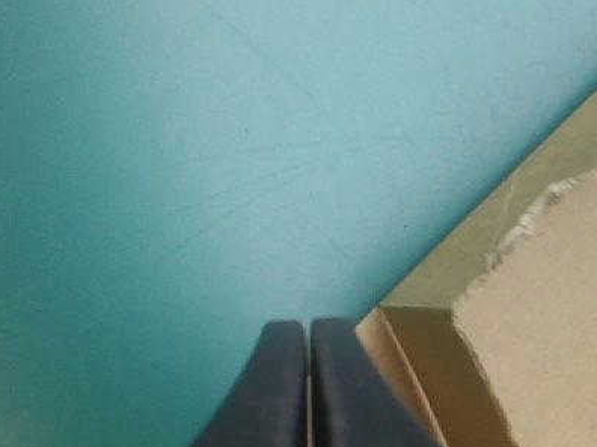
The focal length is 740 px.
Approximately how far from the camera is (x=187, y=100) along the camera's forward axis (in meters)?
0.34

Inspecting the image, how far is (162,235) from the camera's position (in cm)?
33.1

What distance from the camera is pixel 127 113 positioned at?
1.091 feet

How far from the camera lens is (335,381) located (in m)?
0.10

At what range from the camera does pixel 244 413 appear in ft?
0.29

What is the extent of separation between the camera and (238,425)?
0.09 metres

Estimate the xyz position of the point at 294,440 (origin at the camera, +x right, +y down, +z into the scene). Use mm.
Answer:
(0, 25, 87)

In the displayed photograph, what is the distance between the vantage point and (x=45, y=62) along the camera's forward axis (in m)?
0.33

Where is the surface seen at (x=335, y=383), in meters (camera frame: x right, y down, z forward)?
(0.005, 0.020, 0.096)

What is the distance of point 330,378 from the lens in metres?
0.10

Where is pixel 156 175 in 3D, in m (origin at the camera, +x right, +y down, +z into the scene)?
(-0.064, -0.022, 0.332)

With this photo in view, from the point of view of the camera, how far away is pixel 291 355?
10.3 centimetres
